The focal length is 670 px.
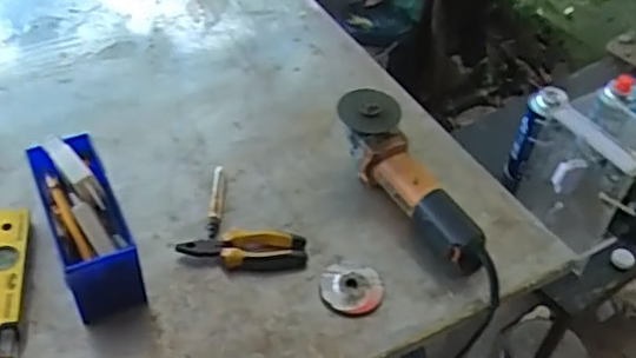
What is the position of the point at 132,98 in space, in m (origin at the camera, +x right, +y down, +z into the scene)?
(-0.300, -0.130, 1.077)

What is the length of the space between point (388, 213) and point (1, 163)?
54.2 centimetres

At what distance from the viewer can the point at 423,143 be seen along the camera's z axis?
3.691 feet

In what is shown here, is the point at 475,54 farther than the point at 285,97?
Yes

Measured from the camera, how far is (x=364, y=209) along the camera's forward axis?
0.916 m

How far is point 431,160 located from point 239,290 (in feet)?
1.558

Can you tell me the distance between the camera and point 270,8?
128.1 cm

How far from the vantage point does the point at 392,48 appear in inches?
83.67

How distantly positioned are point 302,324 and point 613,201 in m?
0.561

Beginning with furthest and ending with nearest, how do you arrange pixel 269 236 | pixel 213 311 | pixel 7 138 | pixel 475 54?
pixel 475 54, pixel 7 138, pixel 269 236, pixel 213 311

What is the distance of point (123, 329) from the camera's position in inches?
29.26

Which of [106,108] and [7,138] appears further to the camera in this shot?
[106,108]

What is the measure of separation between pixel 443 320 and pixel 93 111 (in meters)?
0.667

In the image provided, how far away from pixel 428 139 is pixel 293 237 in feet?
1.254

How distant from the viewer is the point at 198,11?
1.119m

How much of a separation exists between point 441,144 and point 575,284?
1.056 feet

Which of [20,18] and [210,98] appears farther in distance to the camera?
[20,18]

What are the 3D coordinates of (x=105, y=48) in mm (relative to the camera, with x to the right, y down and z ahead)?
(-345, -211, 1080)

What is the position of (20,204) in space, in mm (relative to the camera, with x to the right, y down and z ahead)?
(-377, 32, 844)

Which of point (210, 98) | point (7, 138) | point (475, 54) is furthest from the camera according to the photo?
point (475, 54)

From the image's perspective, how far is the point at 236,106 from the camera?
3.433 ft

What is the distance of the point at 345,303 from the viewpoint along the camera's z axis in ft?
2.594

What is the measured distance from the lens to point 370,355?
74.5 cm
